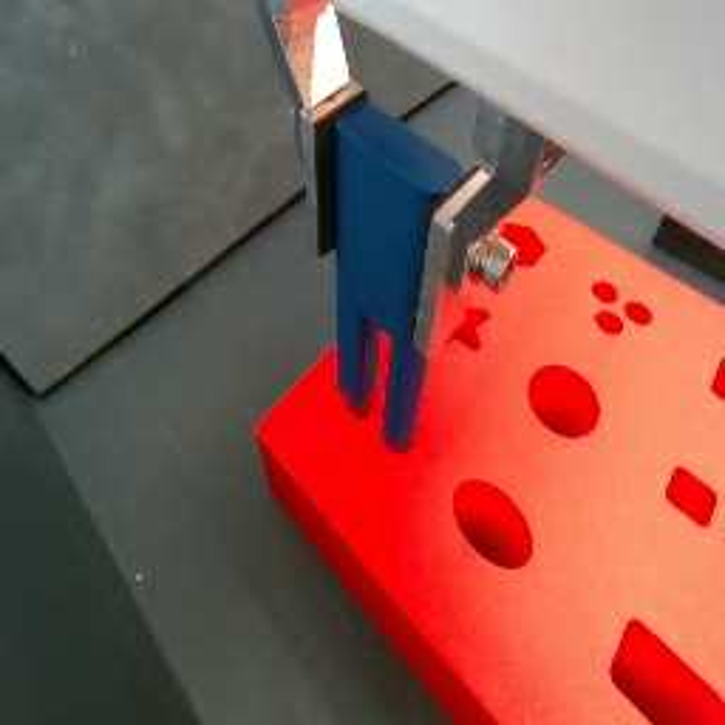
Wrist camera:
**Where along the depth axis is the red board at (x=564, y=539), counting from the camera in cm? A rough figure will do. Format: JSON**
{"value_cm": 19}

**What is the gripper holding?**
a blue two-pronged piece

**How far back from the lens is the surface at (x=480, y=474) in cm? A rough figure will do. Format: JSON**
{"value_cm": 21}

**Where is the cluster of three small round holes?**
in the top of the red board

**Find the real distance, not the image one, between the surface at (x=573, y=329) and the surface at (x=177, y=627). [cm] A rough figure will do. Format: JSON**
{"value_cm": 25}

**in the picture how much farther away the surface at (x=43, y=239) is than the surface at (x=573, y=329)
[cm] A rough figure will do. Format: JSON**
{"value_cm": 4}

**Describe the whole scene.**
A metal gripper holds a blue piece with two prongs pointing down at a bright red board. The board has holes of various shapes, including ovals, a hexagon and a group of three small circles. Around it are dark grey surfaces, and a pale grey part crosses the upper right.

